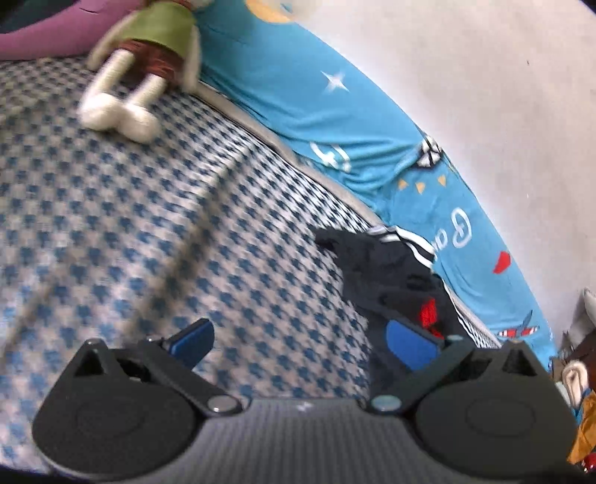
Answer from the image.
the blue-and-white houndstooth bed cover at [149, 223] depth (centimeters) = 22.5
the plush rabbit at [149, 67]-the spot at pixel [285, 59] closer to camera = plush rabbit at [149, 67]
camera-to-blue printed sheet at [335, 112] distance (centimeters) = 39.8
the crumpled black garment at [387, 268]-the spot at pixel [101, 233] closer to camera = spot at pixel [101, 233]
